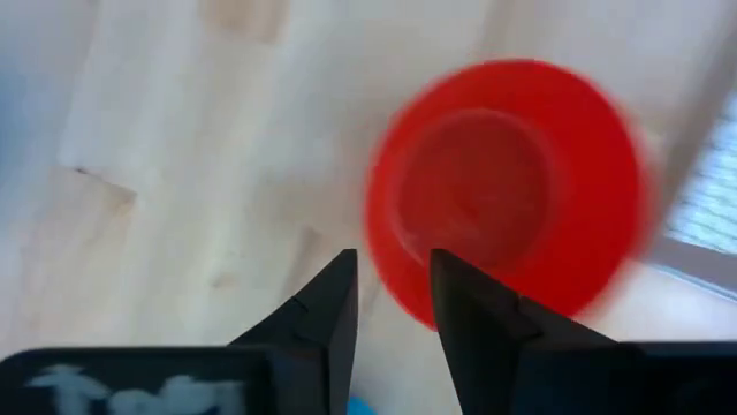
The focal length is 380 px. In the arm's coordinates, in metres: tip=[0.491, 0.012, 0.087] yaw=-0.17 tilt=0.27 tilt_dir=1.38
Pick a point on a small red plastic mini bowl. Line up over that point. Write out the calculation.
Small red plastic mini bowl: at (508, 183)
Spot straight below the gripper: (387, 231)
Offset right in the picture ≈ 0.059 m
Offset up in the picture ≈ 0.022 m
Picture right, in the arm's axes = (cos(yaw), sin(yaw)) = (cos(-0.17), sin(-0.17)) = (0.986, -0.169)
Picture up, in the arm's axes = (-sin(yaw), cos(yaw)) = (0.169, 0.986)
Move = offset right × picture right + offset up × picture up = 0.059 × (0.986, -0.169) + 0.022 × (0.169, 0.986) = (0.062, 0.012) m
Goal = tip + move = (0.491, 0.012) + (0.062, 0.012) = (0.553, 0.024) m
Distance to move = √(0.062² + 0.012²) = 0.063 m
Lined up before the move (within 0.02 m)? 0.063 ≥ 0.02, so no
